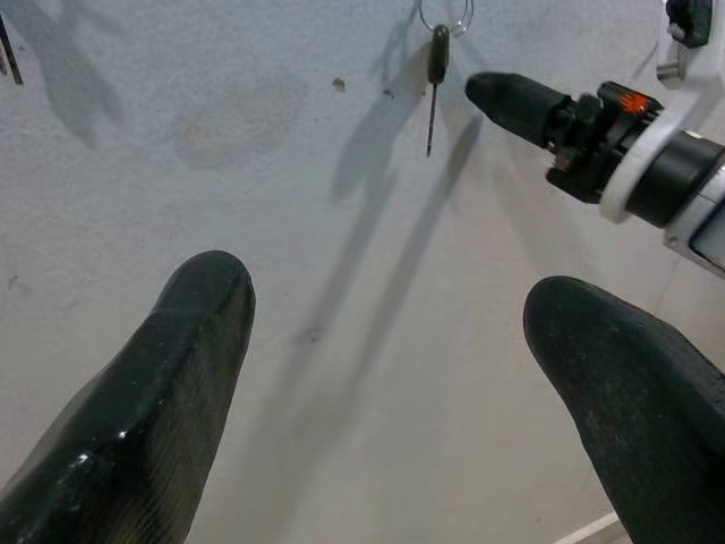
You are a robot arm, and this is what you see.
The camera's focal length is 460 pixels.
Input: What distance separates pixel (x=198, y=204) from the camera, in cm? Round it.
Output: ~28 cm
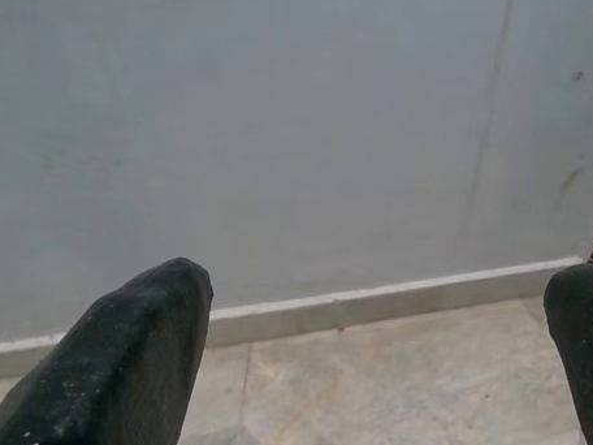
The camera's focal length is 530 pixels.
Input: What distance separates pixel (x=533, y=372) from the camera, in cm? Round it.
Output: ~89 cm
